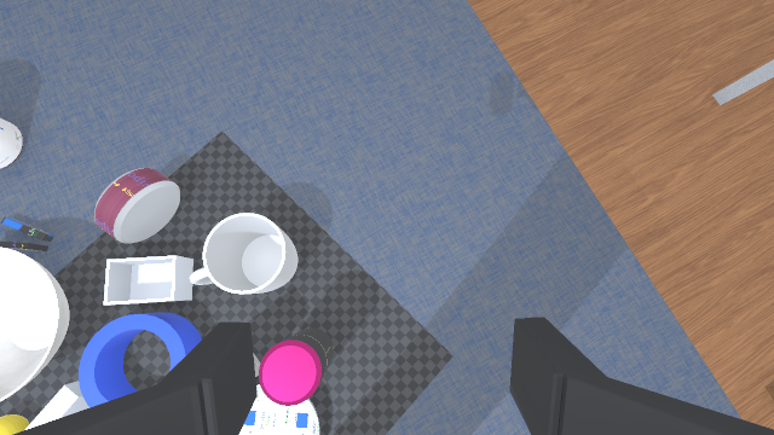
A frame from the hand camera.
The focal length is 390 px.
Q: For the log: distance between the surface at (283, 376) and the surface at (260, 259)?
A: approximately 0.18 m
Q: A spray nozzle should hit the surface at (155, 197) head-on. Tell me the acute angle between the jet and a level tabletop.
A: approximately 0 deg
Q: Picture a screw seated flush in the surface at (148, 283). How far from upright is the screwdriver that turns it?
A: approximately 0 deg
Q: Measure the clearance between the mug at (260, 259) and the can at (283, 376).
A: approximately 0.05 m
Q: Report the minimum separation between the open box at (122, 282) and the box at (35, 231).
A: approximately 0.10 m
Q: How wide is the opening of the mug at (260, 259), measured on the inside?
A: approximately 0.07 m
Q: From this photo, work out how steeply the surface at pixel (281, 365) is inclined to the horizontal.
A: approximately 0 deg
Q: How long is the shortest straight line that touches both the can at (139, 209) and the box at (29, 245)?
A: approximately 0.09 m
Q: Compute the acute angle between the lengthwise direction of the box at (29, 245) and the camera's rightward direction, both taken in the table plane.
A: approximately 3 deg
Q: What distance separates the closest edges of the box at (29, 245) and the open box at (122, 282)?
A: approximately 0.10 m
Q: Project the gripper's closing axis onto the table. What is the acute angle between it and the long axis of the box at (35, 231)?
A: approximately 23 deg
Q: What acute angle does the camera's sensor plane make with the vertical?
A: approximately 78 deg
